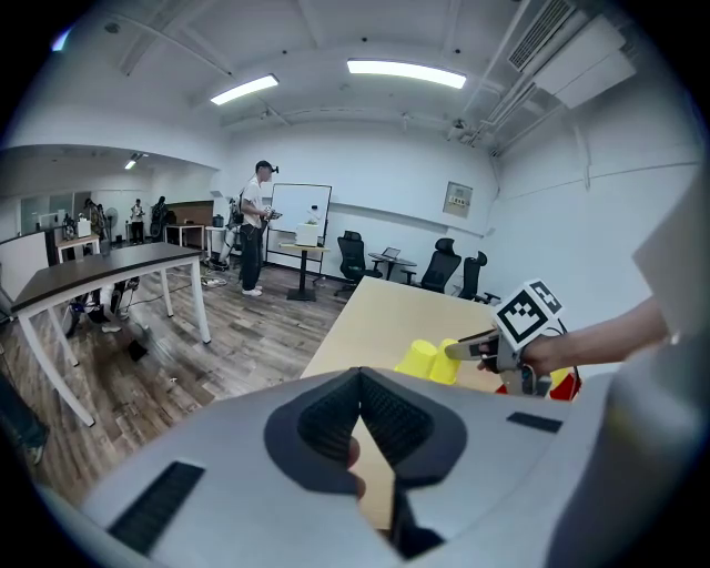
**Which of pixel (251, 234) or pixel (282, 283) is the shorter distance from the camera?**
pixel (251, 234)

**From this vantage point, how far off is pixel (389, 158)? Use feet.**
8.0

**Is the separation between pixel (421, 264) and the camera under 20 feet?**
yep

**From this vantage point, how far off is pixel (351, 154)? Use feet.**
8.4

